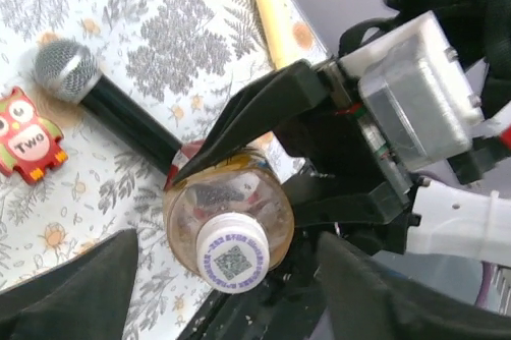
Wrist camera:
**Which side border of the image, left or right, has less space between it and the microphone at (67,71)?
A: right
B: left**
B

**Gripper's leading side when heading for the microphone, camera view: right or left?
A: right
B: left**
B

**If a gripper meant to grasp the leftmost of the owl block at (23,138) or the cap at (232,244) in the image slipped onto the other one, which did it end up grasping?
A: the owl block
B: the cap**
B

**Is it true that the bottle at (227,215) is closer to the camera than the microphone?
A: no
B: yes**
B

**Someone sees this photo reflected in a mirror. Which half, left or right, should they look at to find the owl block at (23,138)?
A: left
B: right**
B

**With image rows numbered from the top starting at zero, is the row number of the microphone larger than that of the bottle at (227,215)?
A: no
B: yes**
A

